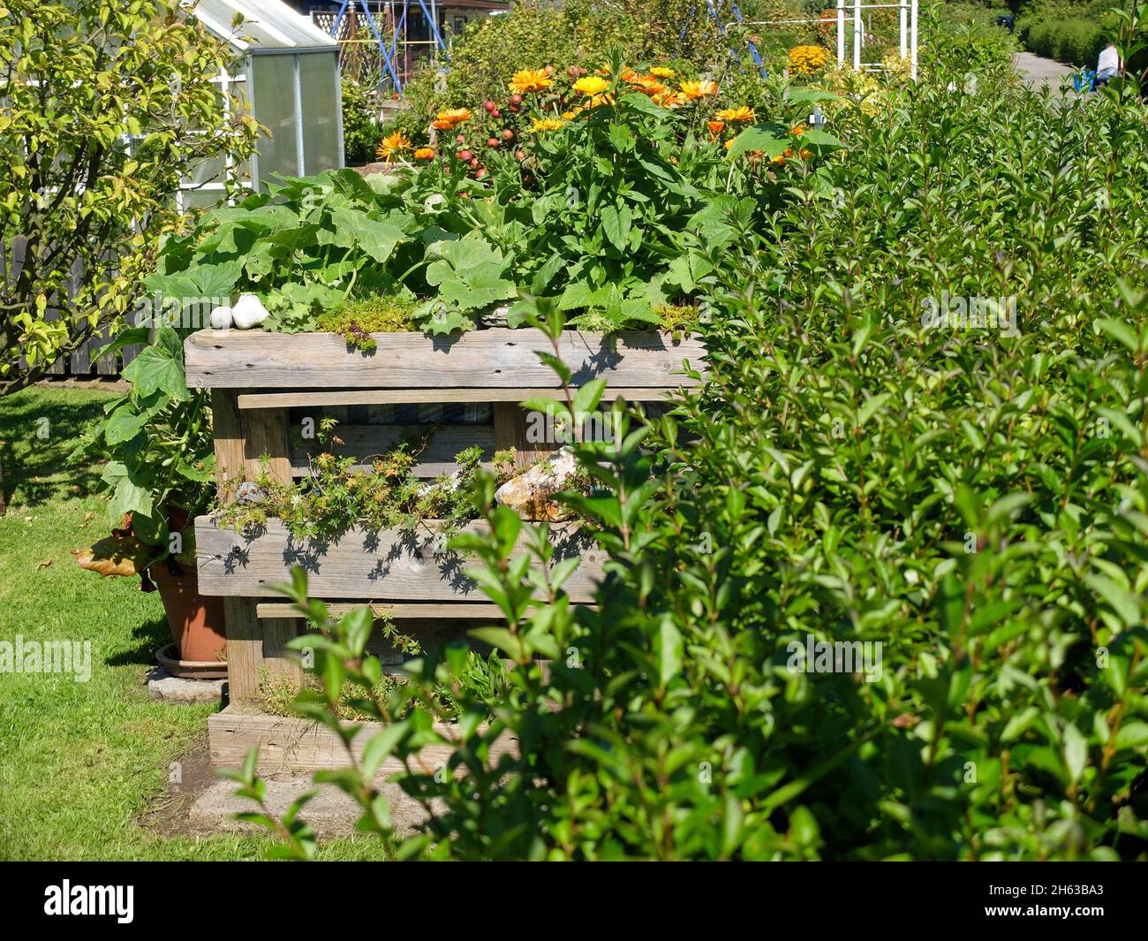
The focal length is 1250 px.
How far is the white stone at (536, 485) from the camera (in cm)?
423.8
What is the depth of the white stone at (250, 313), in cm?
436.7
